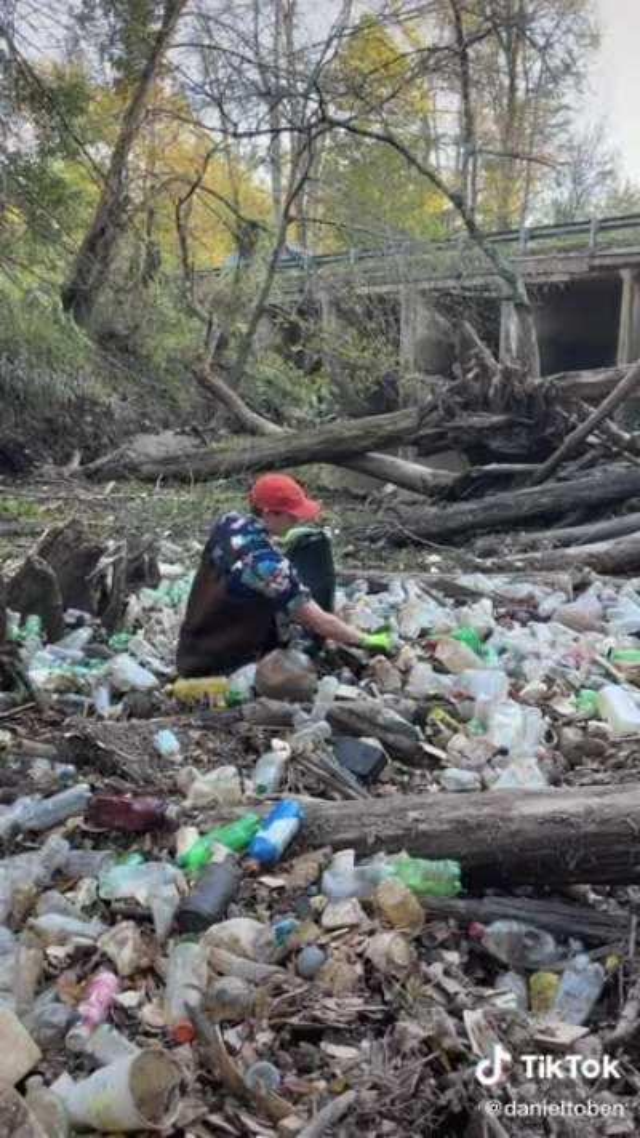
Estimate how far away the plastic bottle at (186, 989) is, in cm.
168.4
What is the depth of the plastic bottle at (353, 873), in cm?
196.9
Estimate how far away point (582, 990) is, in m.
1.767
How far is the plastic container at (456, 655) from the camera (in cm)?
365.6
